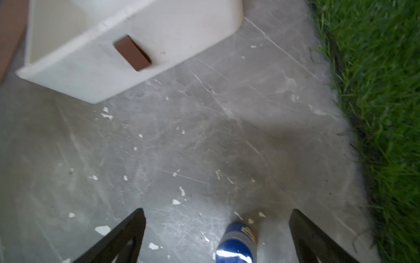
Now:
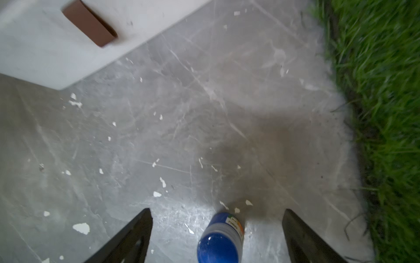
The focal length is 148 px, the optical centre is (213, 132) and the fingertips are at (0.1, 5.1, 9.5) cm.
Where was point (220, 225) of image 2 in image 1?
[236, 232]
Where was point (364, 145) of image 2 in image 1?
[369, 166]
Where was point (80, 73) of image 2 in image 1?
[114, 90]
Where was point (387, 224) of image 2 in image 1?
[393, 242]
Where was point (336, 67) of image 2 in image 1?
[341, 96]
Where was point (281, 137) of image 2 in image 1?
[292, 155]
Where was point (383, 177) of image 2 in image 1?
[387, 196]
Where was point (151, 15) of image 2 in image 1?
[181, 47]
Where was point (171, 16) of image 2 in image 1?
[197, 47]
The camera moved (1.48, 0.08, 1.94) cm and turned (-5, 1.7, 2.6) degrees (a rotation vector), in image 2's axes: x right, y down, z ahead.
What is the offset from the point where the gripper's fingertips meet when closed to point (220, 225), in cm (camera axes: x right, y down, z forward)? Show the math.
Same point in image 1: (236, 232)
Lens distortion: small
Corrected for the turn = (236, 232) rotated by (5, -1.7, -2.6) degrees = (234, 213)
Disparity in x = 234 − 220 = 14 px
Pixels from centre = 234 − 213 = 21 px
Depth = (focal length × move right − pixels from centre × move ahead) / disparity = (148 × 1.48 − 21 × 1.94) / 14 = (219.04 − 40.74) / 14 = 178.3 / 14 = 12.7 cm
Right of the camera ≈ 0.5 cm
Down from the camera ≈ 7.4 cm
From the fingertips = (right, down, depth) − fingertips = (0.5, 7.4, 12.7) − (0.1, 5.1, 9.5) = (0.4, 2.3, 3.2) cm
Would the fingertips close on that exact spot? no
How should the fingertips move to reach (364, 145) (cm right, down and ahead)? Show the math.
Same point in image 1: (369, 166)
Lens distortion: small
Corrected for the turn = (369, 166) rotated by (5, -1.7, -2.6) degrees = (359, 145)
Disparity in x = 359 − 364 = -5 px, too small to triangulate
Estimated depth ≈ 11.8 cm
Right of the camera = (x − centre x) × depth / focal length = (364 − 213) × 11.8 / 148 = 12.0 cm
Down from the camera = (y − centre y) × depth / focal length = (145 − 132) × 11.8 / 148 = 1.0 cm
From the fingertips = (right, down, depth) − fingertips = (12.0, 1.0, 11.8) − (0.1, 5.1, 9.5) = (11.9, -4.1, 2.3) cm
Would the fingertips close on that exact spot? no
